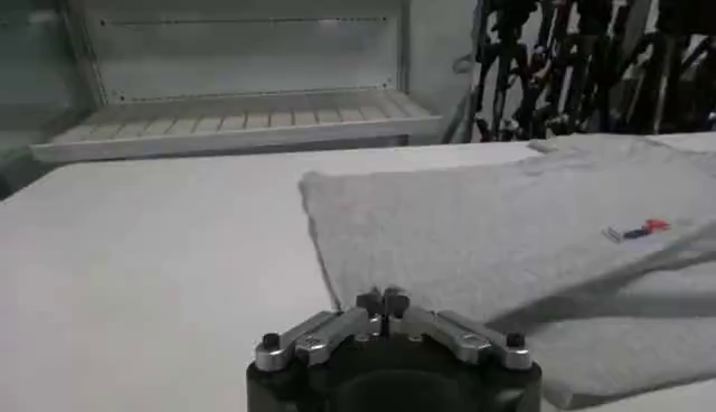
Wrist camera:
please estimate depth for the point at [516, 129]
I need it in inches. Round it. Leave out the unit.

41

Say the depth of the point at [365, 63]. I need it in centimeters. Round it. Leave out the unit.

119

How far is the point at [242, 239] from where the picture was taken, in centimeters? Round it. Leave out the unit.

35

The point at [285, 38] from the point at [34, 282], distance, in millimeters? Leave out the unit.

1007

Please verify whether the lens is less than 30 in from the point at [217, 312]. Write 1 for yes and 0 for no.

1

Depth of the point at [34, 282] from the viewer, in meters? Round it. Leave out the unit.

0.29

